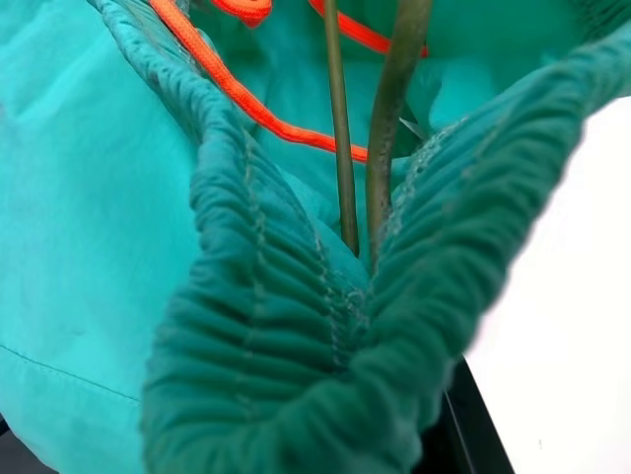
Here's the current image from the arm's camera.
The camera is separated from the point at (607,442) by 25 cm.
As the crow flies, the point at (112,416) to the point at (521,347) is 22 cm.
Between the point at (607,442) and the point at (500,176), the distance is 27 cm.
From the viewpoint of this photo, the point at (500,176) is 7 cm away.
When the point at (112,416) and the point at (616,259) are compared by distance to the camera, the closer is the point at (112,416).
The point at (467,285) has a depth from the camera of 7 cm.
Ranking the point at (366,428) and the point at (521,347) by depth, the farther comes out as the point at (521,347).
